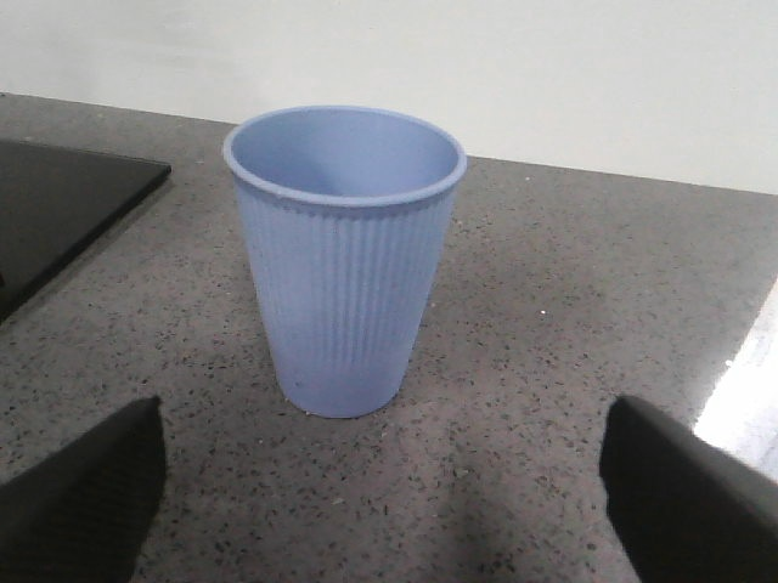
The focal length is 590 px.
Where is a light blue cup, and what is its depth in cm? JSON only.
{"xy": [322, 249], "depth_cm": 18.2}
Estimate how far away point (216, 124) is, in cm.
49.4
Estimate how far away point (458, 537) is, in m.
0.205
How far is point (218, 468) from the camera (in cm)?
22.0
